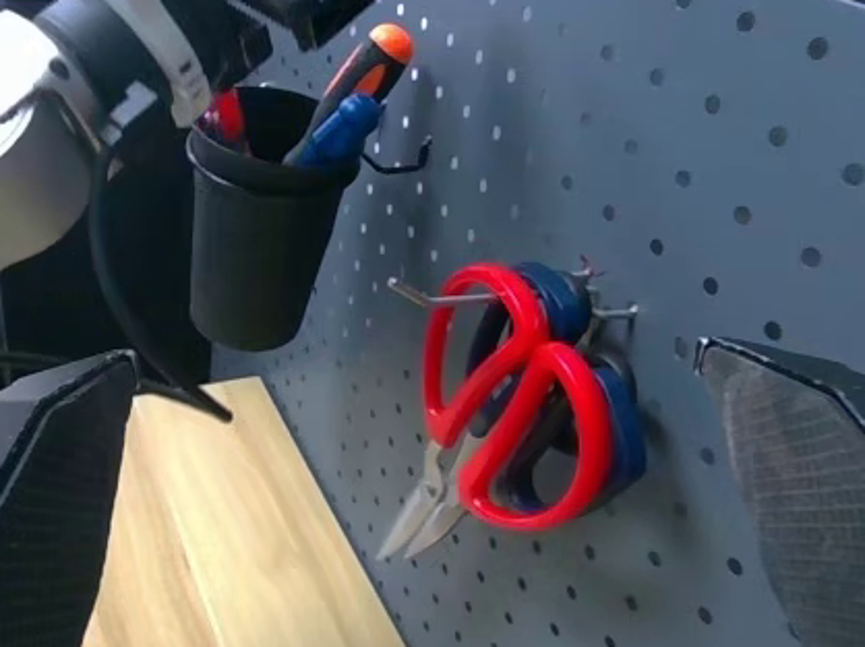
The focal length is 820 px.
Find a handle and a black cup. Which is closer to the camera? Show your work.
Handle: pixel (555, 364), depth ≈ 23.8 cm
Black cup: pixel (265, 216), depth ≈ 36.4 cm
Depths: 23.8 < 36.4
Answer: handle
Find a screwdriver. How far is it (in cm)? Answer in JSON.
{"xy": [371, 71], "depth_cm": 35.2}
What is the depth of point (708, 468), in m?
0.246
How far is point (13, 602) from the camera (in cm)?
7.0
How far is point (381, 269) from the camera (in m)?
0.432
